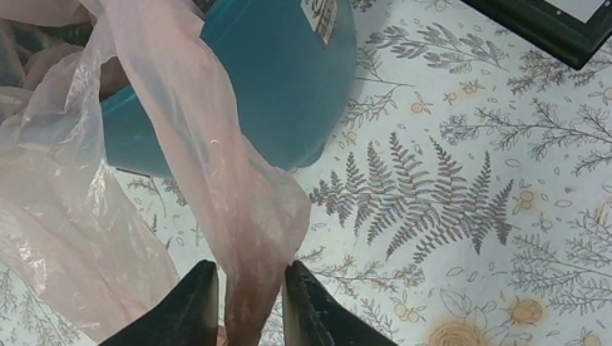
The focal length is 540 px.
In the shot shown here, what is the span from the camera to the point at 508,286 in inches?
16.00

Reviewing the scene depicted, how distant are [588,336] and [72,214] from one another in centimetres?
35.8

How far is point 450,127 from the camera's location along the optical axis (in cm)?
43.9

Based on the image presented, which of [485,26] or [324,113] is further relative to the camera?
[485,26]

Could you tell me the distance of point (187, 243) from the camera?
476mm

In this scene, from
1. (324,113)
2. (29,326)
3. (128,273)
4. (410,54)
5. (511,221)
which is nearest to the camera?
(128,273)

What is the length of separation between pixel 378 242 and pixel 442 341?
88 millimetres

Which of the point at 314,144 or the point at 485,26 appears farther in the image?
the point at 485,26

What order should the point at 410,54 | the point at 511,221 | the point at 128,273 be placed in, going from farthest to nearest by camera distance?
the point at 410,54 → the point at 511,221 → the point at 128,273

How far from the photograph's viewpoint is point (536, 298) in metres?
0.401

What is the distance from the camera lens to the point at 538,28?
0.408 metres

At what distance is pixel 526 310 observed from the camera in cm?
40.1

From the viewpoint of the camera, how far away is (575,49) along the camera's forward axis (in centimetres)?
39.8

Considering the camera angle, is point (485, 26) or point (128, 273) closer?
point (128, 273)

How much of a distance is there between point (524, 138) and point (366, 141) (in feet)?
0.385

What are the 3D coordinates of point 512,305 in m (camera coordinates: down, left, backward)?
(0.096, -0.148, -0.403)

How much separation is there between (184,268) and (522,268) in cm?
27.3

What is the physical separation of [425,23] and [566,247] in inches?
8.06

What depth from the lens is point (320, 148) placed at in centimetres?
45.5

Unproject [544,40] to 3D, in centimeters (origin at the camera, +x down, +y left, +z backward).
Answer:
(-9.6, -17.3, -41.9)

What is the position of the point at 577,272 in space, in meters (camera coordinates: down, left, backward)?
(0.071, -0.190, -0.398)

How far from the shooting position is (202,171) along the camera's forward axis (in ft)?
0.457

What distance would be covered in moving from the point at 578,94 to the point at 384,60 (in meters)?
0.146
